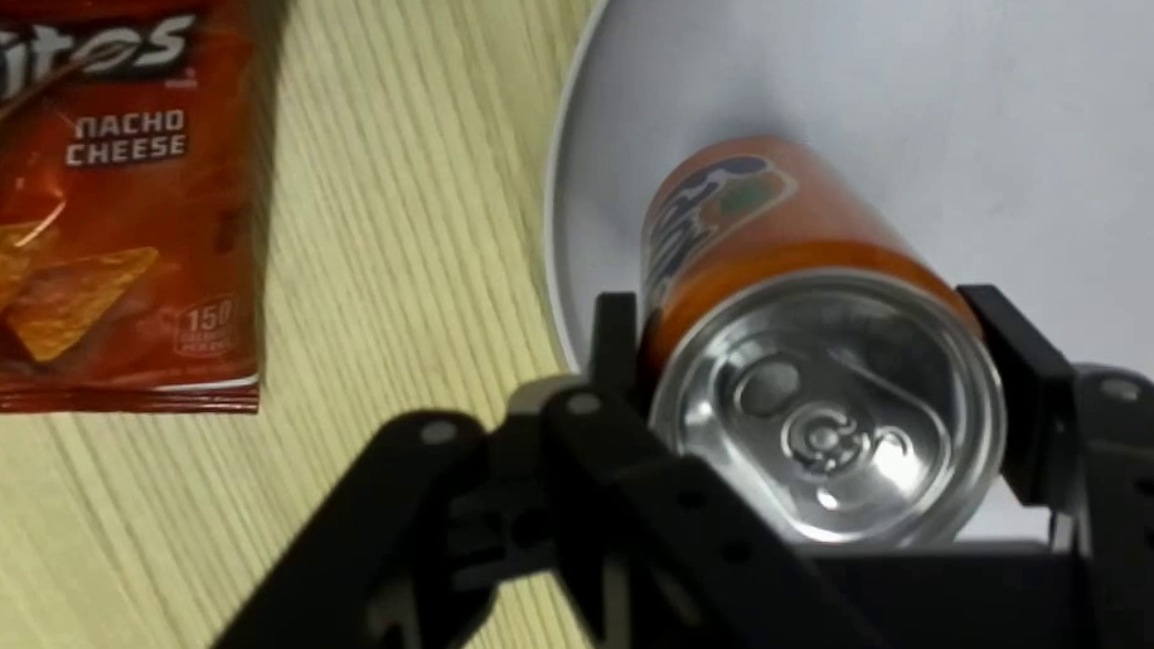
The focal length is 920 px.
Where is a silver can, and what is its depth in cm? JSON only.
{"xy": [829, 381], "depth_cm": 14.0}
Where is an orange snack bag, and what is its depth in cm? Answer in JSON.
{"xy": [34, 276], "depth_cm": 21.1}
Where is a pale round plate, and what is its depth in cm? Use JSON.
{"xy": [1065, 3], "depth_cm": 23.5}
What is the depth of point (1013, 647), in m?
0.081
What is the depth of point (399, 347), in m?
0.271
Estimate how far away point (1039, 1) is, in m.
0.235
